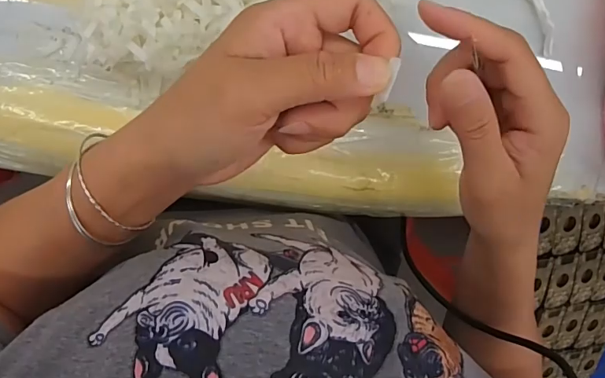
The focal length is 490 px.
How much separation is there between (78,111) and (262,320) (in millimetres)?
201

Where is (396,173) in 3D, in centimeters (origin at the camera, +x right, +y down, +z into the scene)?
(6.8, -1.1, 34.8)

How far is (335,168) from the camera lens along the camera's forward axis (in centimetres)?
34.2

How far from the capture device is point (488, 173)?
0.731 feet

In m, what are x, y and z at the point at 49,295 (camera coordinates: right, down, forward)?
(-0.158, 0.072, 0.273)

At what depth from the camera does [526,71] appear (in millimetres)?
207

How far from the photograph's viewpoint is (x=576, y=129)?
366mm

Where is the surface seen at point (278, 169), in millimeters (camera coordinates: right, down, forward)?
(-17, -13, 341)

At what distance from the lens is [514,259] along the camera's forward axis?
10.67 inches

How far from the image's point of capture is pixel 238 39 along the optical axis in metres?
0.195

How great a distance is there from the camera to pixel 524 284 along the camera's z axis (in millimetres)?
294

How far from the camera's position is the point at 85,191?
0.783 ft

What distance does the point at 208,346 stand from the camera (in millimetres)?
207
